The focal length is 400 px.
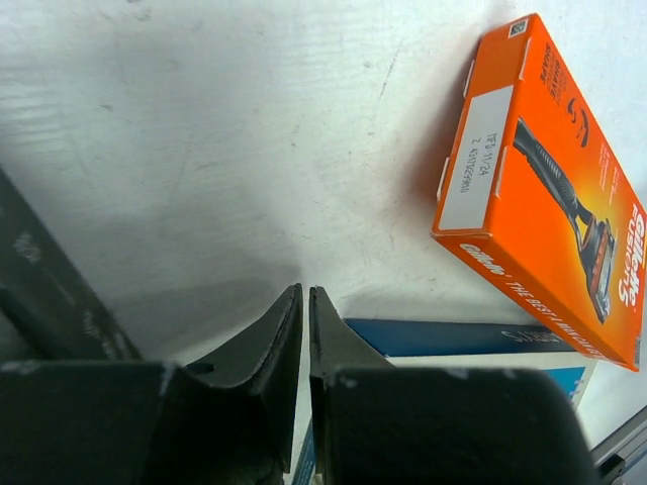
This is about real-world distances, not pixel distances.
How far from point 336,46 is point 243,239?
79 mm

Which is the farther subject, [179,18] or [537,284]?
[537,284]

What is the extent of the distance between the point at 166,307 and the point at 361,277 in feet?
0.277

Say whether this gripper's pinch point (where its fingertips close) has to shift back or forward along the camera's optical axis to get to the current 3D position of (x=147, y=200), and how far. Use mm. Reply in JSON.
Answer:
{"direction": "back", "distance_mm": 19}

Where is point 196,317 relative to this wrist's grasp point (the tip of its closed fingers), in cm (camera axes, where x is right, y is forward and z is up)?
(-4.3, 0.2, -1.0)

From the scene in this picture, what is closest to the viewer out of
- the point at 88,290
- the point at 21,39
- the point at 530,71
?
the point at 21,39

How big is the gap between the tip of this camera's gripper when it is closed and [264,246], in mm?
25

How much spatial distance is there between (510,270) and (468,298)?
3.13 inches

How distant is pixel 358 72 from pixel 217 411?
142 mm

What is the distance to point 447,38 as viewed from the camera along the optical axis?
0.545ft

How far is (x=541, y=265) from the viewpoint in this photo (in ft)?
0.502

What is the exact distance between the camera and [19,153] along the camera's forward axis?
0.111 m

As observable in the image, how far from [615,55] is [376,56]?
0.164 meters

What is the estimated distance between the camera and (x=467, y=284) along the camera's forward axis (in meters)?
0.220

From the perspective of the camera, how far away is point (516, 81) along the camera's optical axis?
0.147 metres

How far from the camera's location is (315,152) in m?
0.154

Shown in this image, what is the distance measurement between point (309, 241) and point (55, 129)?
0.094m

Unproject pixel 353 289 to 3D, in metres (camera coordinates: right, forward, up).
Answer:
(0.015, 0.183, -0.019)

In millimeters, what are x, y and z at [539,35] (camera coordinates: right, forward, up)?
(86, 155, 83)

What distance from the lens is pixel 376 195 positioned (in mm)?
173

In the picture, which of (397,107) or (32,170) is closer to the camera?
(32,170)

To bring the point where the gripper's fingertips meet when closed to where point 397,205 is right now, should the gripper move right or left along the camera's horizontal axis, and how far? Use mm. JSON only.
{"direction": "right", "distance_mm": 40}

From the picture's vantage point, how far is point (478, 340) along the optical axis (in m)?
0.208

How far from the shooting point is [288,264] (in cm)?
16.3

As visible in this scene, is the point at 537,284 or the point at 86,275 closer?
the point at 86,275

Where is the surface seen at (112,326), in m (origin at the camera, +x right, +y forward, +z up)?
(-0.068, 0.129, -0.026)

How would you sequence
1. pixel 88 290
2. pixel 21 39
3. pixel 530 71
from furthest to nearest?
pixel 530 71 > pixel 88 290 > pixel 21 39
